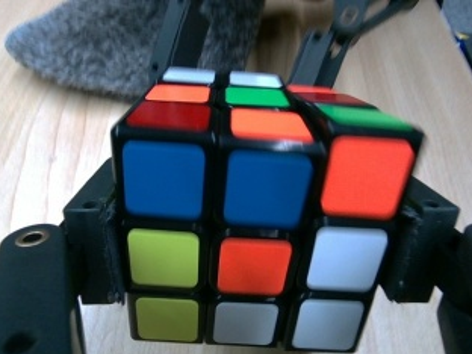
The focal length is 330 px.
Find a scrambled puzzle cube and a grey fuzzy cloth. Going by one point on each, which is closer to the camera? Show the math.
Scrambled puzzle cube: pixel (263, 165), depth ≈ 6.1 cm
Grey fuzzy cloth: pixel (83, 46), depth ≈ 17.9 cm
Depths: 6.1 < 17.9
Closer: scrambled puzzle cube
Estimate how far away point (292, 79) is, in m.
0.12
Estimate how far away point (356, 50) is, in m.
0.21
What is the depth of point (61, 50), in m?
0.18
